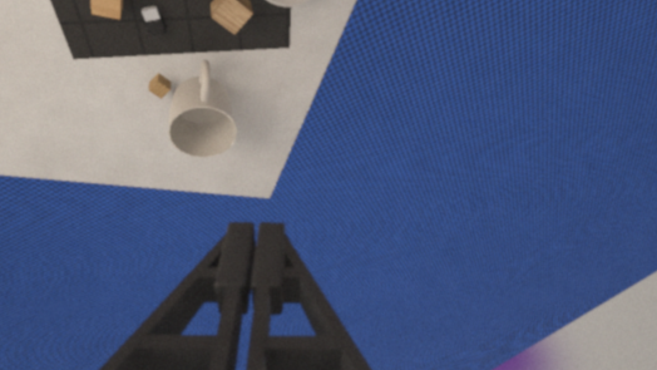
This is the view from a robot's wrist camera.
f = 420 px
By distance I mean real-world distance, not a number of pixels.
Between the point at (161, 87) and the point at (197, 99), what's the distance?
5.8 cm
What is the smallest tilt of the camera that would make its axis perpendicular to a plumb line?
39°
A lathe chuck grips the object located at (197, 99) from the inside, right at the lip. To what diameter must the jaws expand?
7.8 cm
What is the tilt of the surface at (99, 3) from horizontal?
0°
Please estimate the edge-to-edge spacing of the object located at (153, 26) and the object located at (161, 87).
5.3 cm
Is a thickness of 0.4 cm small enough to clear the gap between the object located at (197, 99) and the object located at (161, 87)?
Yes
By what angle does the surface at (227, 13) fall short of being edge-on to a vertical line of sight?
90°
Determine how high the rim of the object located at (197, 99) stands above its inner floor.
6.2 cm
